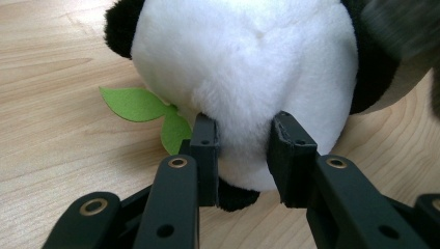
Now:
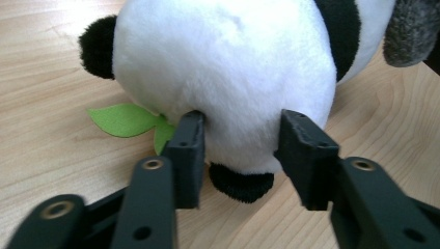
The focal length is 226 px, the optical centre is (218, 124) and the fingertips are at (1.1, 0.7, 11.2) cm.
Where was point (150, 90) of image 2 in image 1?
[163, 84]
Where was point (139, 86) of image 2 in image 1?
[153, 77]
